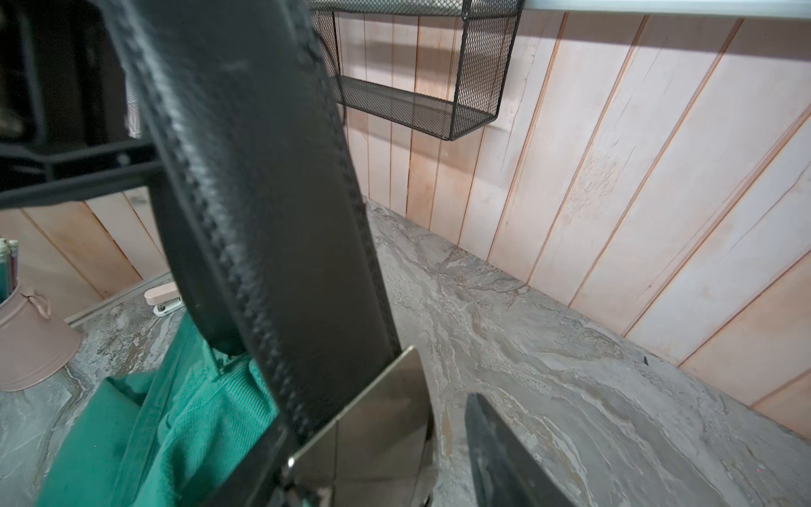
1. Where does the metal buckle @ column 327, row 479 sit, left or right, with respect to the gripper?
Left.
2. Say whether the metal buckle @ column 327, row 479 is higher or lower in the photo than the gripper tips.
Lower.
